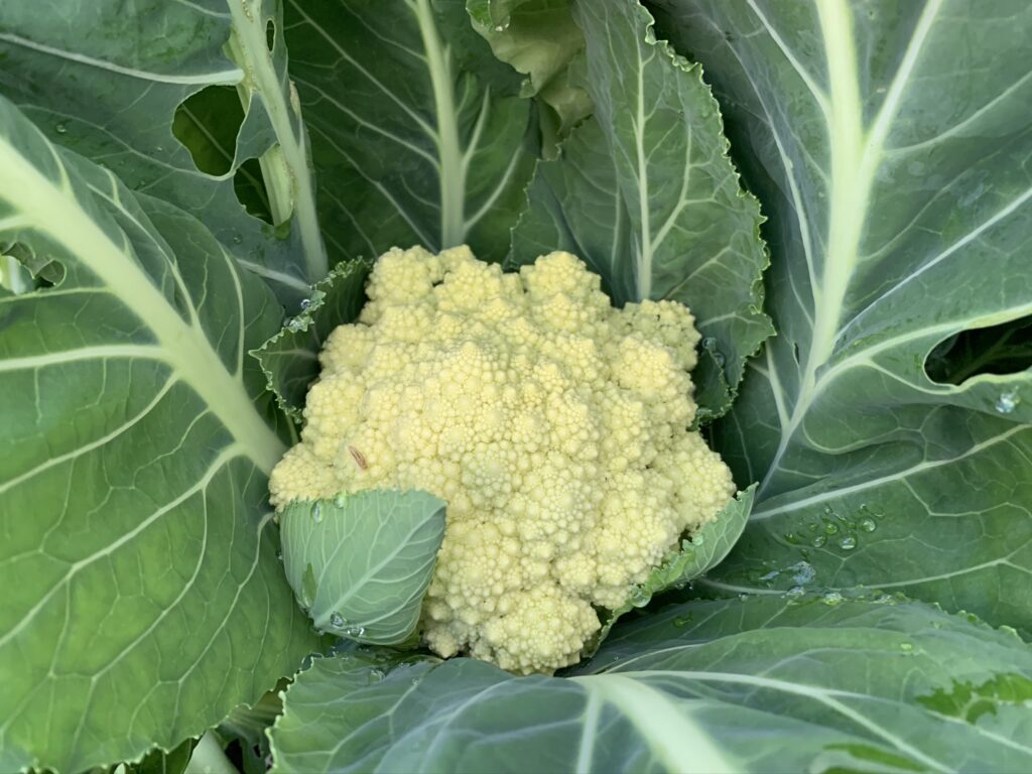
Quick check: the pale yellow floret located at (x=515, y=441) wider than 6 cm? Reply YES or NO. YES
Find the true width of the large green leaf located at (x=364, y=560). Close to 4.7 cm.
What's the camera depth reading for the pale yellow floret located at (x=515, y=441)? Roughly 44.6 cm.
